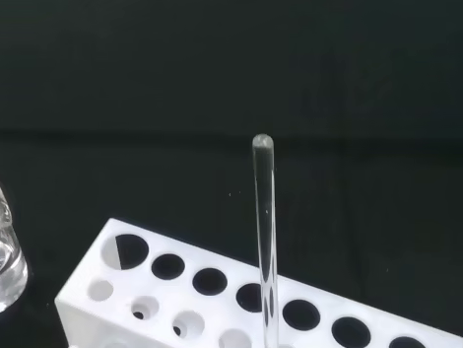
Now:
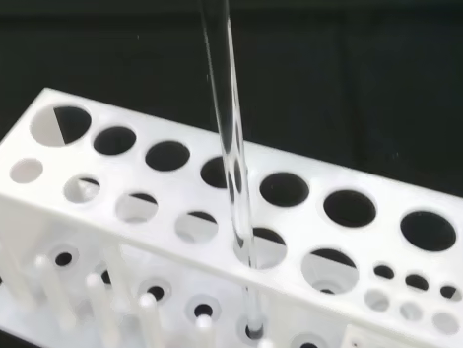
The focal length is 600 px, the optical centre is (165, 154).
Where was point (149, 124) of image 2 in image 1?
[194, 253]
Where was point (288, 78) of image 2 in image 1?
[297, 198]
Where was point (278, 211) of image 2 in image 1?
[297, 333]
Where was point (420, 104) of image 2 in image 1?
[406, 228]
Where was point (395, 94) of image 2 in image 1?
[386, 217]
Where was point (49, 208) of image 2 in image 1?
[120, 323]
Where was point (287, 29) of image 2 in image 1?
[295, 153]
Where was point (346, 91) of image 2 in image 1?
[345, 212]
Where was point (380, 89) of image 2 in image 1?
[373, 212]
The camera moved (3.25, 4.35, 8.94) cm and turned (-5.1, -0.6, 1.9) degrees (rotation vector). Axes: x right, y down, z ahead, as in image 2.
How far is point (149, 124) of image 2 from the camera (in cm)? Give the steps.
In image 1: (194, 253)
Lens distortion: small
Corrected for the turn = (194, 253) rotated by (5.1, 0.6, -1.9) degrees = (202, 198)
Disparity in y = 198 - 124 = 74 px
Pixels from centre = 198 - 154 = 44 px
Depth = (focal length * move down - pixels from centre * move ahead) / disparity = (600 * 4.35 - 44 * 8.94) / 74 = (2610 - 393.36) / 74 = 2216.64 / 74 = 30.0 cm
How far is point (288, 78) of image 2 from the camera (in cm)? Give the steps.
In image 1: (297, 198)
Lens distortion: small
Corrected for the turn = (297, 198) rotated by (5.1, 0.6, -1.9) degrees = (304, 140)
Disparity in y = 140 - 78 = 62 px
Pixels from centre = 140 - 154 = -14 px
Depth = (focal length * move down - pixels from centre * move ahead) / disparity = (600 * 4.35 - (-14) * 8.94) / 62 = (2610 - (-125.16)) / 62 = 2735.16 / 62 = 44.1 cm
